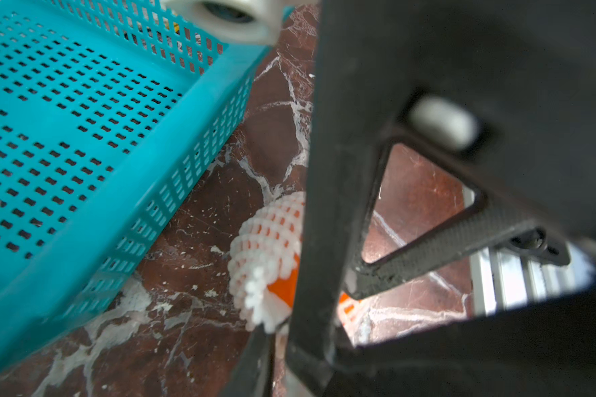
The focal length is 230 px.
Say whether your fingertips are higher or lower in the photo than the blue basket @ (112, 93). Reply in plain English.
The fingertips are lower in the photo.
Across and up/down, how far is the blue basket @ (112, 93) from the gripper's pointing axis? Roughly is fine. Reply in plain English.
Move 173mm to the left and 72mm up.
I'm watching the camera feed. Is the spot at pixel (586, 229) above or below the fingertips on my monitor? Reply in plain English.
The spot at pixel (586, 229) appears above the fingertips in the picture.
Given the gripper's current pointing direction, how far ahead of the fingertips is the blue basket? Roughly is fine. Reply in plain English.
Still 166mm.
